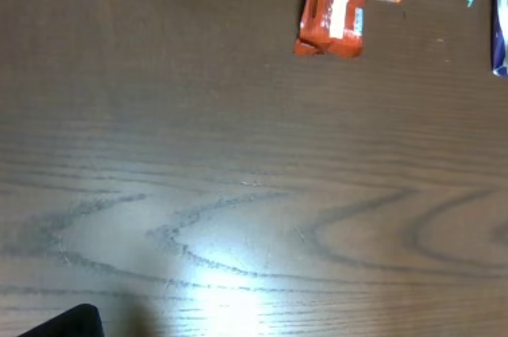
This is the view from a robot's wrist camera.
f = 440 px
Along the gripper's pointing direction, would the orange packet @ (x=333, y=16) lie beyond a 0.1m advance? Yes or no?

Yes

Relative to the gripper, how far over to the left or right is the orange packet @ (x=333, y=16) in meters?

It comes to 0.018m to the right.

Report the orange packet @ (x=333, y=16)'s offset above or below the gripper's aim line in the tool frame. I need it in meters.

Shift 0.039m up to line up.

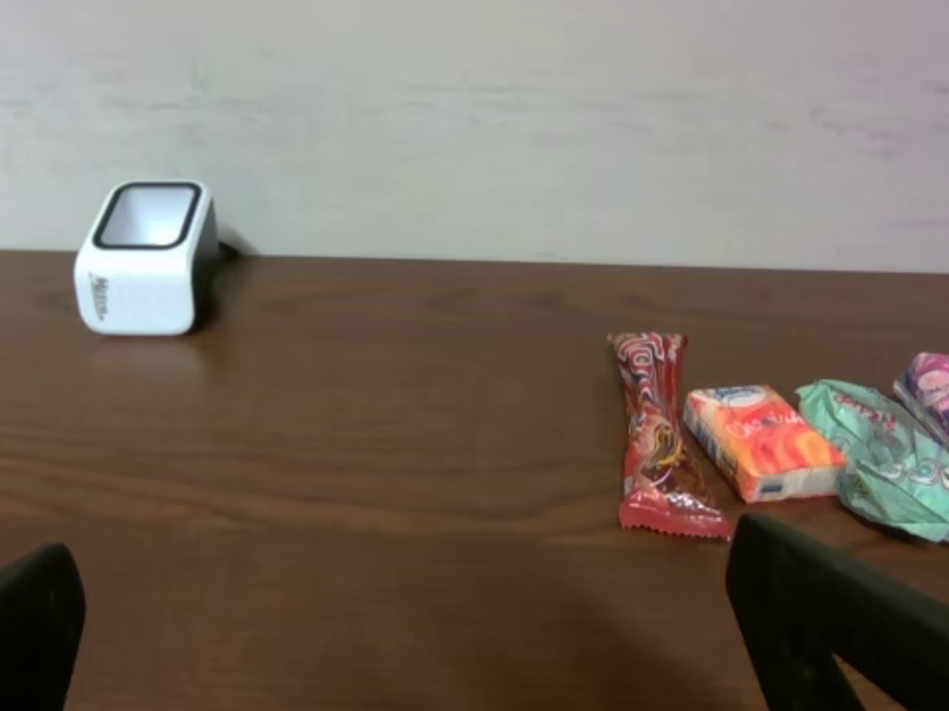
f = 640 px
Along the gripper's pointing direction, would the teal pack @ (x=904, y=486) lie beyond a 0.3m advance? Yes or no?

No

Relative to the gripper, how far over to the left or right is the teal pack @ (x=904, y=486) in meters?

It comes to 0.245m to the right.

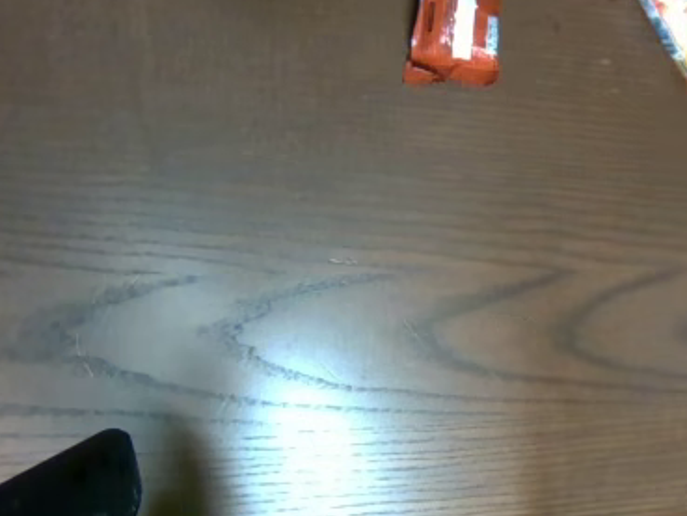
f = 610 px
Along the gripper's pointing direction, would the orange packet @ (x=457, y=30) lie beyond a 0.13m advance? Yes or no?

Yes

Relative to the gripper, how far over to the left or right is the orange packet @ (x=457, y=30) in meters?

It comes to 0.018m to the right.

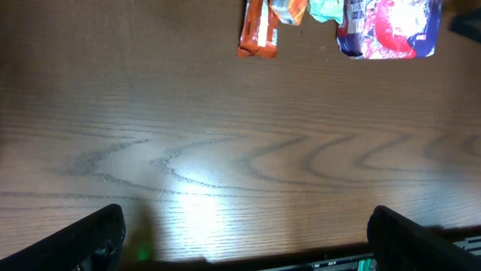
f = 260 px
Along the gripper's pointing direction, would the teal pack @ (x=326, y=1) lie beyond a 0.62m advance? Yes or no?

No

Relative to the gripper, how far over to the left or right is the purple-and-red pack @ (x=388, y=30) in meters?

It comes to 0.175m to the right.

